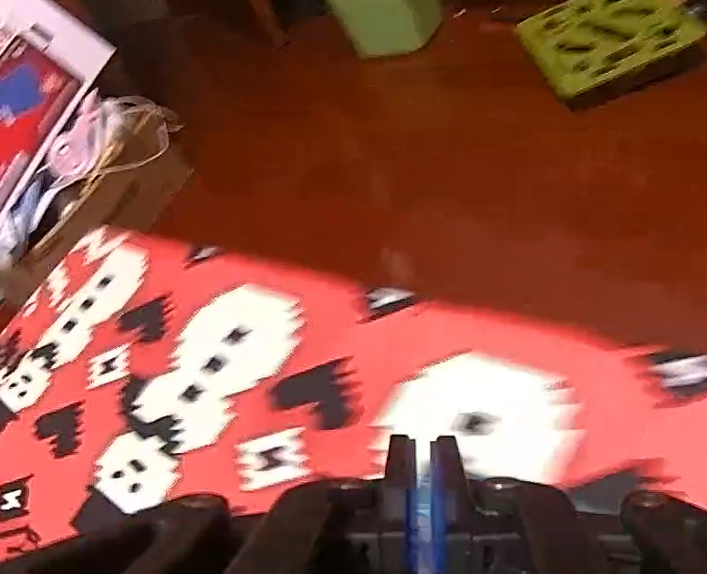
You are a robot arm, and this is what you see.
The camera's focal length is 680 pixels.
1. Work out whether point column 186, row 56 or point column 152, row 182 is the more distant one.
Point column 186, row 56
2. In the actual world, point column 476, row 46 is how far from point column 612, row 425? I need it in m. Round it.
1.40 m
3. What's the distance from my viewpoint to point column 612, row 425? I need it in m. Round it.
0.21 m
